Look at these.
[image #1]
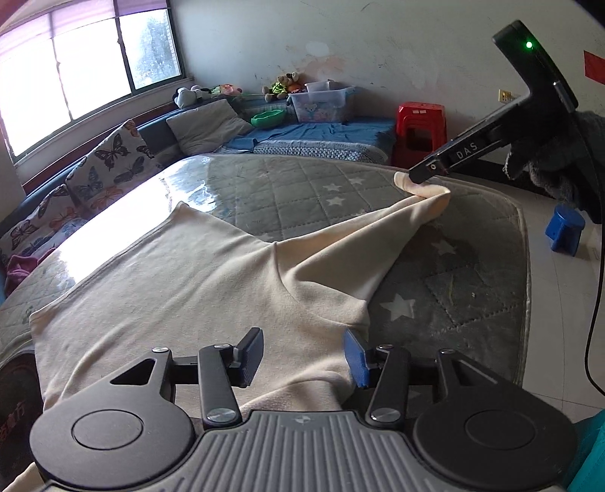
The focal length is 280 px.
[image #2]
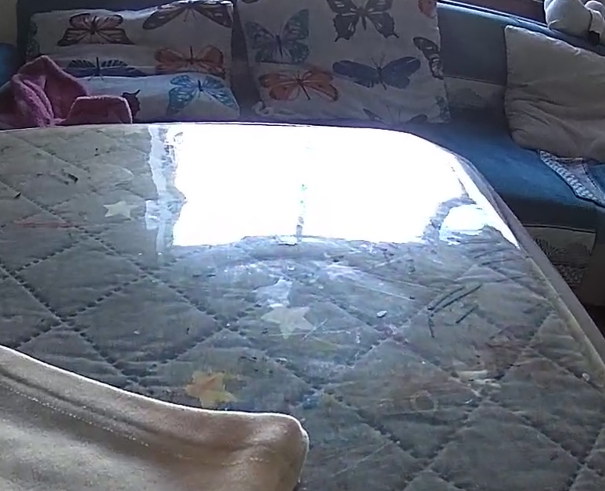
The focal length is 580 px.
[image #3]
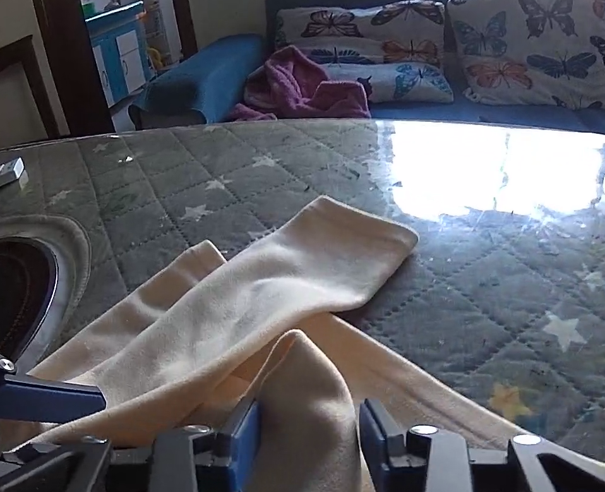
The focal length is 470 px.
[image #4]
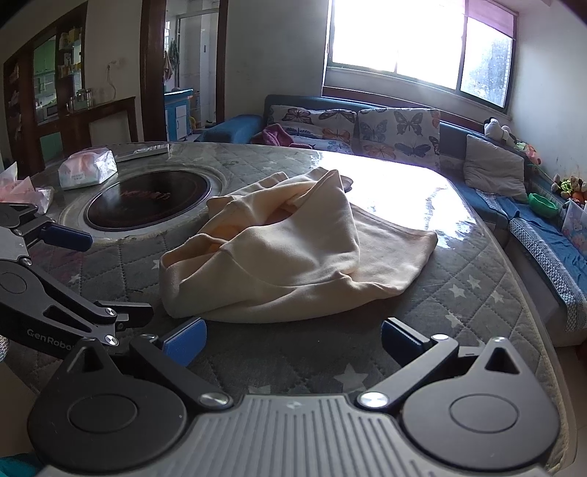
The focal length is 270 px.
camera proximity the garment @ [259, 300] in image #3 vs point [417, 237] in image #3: The garment @ [259, 300] in image #3.
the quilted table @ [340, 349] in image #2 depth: 25.6 cm.
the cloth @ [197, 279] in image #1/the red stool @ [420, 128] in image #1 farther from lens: The red stool.
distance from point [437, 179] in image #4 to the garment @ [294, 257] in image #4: 51.7 cm.
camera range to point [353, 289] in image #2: 30.1 cm.
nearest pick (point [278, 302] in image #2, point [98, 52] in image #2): Point [278, 302] in image #2.
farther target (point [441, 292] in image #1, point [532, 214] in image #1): Point [532, 214] in image #1.
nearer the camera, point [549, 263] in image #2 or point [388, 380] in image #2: Point [388, 380] in image #2.
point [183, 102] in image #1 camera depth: 185.7 cm.
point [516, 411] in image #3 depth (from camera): 18.7 cm.
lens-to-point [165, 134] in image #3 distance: 52.5 cm.
